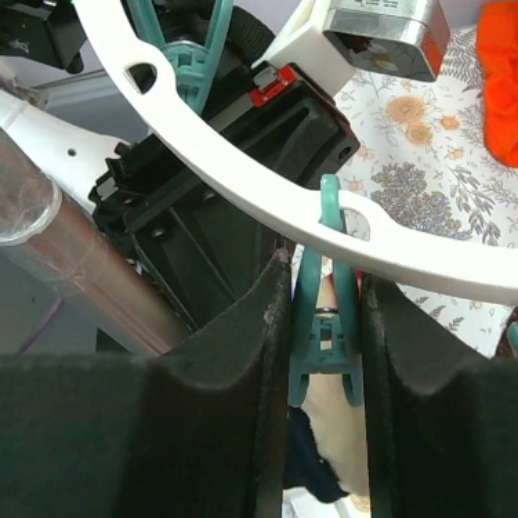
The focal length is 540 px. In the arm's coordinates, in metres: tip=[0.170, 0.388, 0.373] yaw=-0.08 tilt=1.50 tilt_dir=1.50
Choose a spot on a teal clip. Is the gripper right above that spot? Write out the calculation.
Teal clip: pixel (326, 352)
Going straight down, the gripper lands at: (391, 476)
Gap right in the picture ≈ 0.001 m
Gap up in the picture ≈ -0.031 m (measured parallel to the ground, though from here the point appears above the landing spot)
Picture right, in the arm's axes = (cos(yaw), sin(yaw)) = (cos(-0.08), sin(-0.08)) = (0.997, -0.080)
Picture up, in the arm's axes = (-sin(yaw), cos(yaw)) = (0.080, 0.997)
Move = gap right × picture right + gap up × picture up = 0.001 × (0.997, -0.080) + (-0.031) × (0.080, 0.997) = (-0.001, -0.031) m
New position = tip + move = (0.170, 0.388) + (-0.001, -0.031) = (0.169, 0.357) m
Distance to move = √((-0.001)² + (-0.031)²) = 0.031 m
Lined up (within 0.02 m)? 0.031 ≥ 0.02, so no
